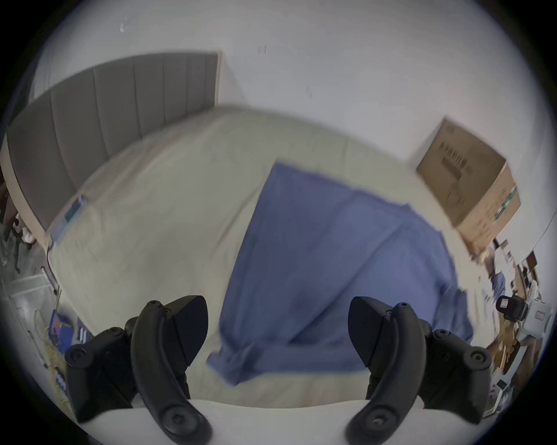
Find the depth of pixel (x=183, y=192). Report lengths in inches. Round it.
Maybe 12 in.

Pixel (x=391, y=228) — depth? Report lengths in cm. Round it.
Pixel (x=391, y=228) sits about 37 cm away.

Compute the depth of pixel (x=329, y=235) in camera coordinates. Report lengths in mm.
I'd estimate 307 mm.

